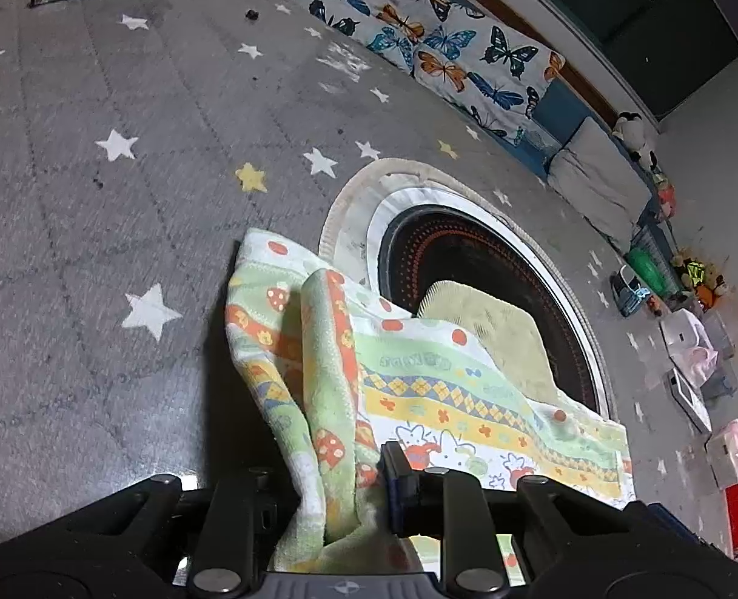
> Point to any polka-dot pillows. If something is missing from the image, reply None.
None
> Find a patterned cloth and give the pixel. If something is missing from the image, reply None.
<407, 364>
> Is the spot at <242, 343> nearer to the camera than the spot at <574, 142>, or the other way round?
The spot at <242, 343>.
> I want to know how far the spot at <697, 260> is from the camera.
197.3 cm.
